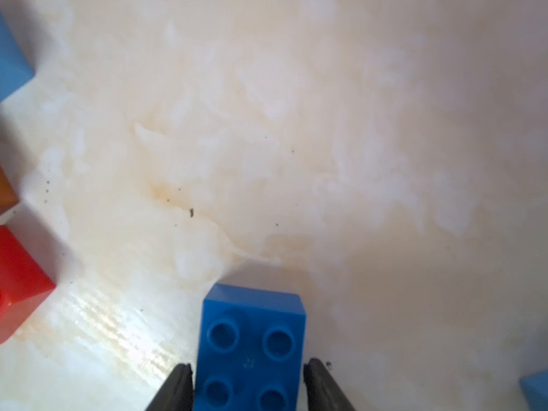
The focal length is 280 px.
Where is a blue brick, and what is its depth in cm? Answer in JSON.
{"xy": [254, 321], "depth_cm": 8.6}
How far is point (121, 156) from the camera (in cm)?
10.9
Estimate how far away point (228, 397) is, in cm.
8.6
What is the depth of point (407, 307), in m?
0.102
